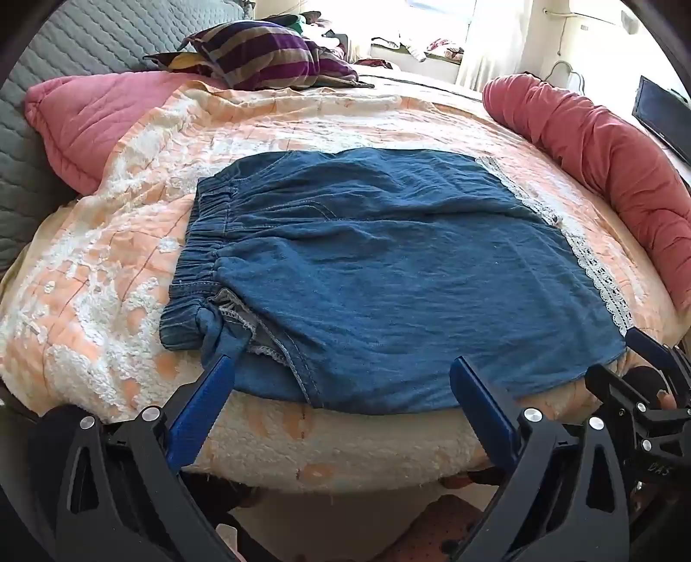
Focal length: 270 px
Comparing how far the spot at pixel x=334, y=84 and the spot at pixel x=497, y=270 are from the camera, the nearer is the spot at pixel x=497, y=270.
The spot at pixel x=533, y=312 and the spot at pixel x=497, y=270 are 0.05 meters apart.
Going straight from the spot at pixel x=161, y=295 to the spot at pixel x=456, y=184 covers 0.37 meters.
The range from the camera to the spot at pixel x=375, y=108 is 0.53 meters.
